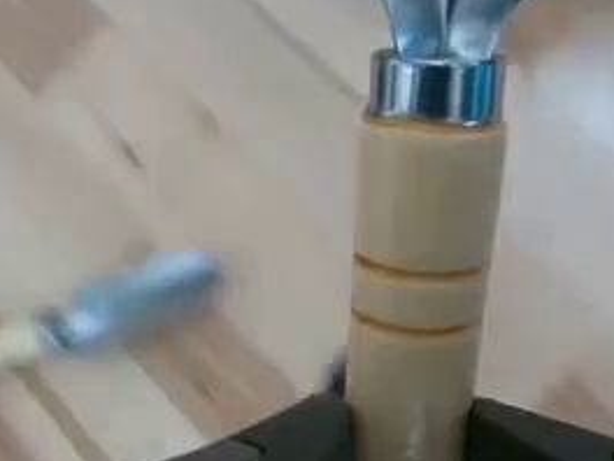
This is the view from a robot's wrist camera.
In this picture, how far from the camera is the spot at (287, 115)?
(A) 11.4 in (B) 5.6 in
(A) 11.4 in
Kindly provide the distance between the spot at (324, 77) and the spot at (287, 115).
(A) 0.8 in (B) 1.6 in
(A) 0.8 in
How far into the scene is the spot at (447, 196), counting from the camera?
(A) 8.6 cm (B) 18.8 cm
(A) 8.6 cm
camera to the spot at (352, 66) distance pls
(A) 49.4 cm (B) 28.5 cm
(B) 28.5 cm
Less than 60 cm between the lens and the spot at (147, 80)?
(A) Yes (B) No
(A) Yes
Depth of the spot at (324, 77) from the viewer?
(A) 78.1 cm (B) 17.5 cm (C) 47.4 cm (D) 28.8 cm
(D) 28.8 cm
